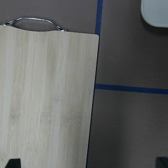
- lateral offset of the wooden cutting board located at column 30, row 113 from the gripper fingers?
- left by 8.5 centimetres
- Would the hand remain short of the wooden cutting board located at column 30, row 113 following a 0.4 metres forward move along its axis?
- no
